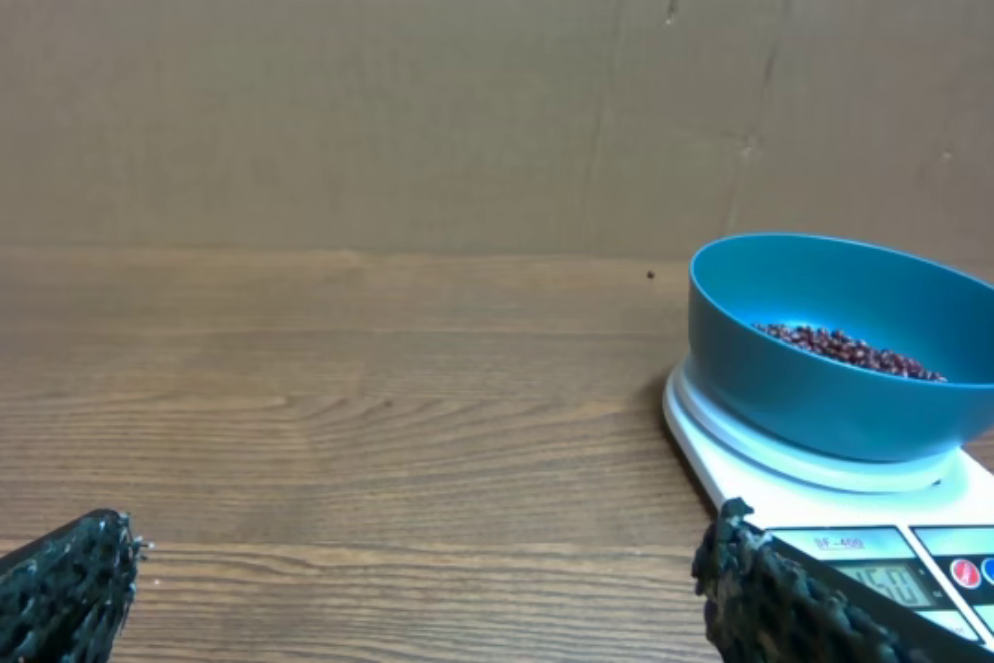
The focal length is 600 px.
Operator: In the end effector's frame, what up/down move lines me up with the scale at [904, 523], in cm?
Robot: The up/down move of the end effector in its own frame that lines it up with the scale at [904, 523] is 13.9 cm down.
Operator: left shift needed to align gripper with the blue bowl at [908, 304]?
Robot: No
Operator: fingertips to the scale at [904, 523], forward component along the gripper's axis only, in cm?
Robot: In the pointing direction, the distance still to close between the jaws and the scale at [904, 523] is 14.9 cm.
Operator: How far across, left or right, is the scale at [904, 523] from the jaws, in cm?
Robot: The TCP must translate sideways to align with the scale at [904, 523], by 23.5 cm to the right.
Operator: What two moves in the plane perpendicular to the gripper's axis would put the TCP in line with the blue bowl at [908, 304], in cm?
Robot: The alignment correction needed for the blue bowl at [908, 304] in the gripper frame is 29.9 cm to the right and 7.3 cm down.
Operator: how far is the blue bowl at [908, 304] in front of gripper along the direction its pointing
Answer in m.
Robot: For the fingertips to be even with the blue bowl at [908, 304], the arm must advance 0.267 m.
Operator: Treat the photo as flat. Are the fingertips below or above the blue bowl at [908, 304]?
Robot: The fingertips appear below the blue bowl at [908, 304] in the photo.
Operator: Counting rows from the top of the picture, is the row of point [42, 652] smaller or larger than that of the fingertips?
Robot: The row number is larger for point [42, 652].
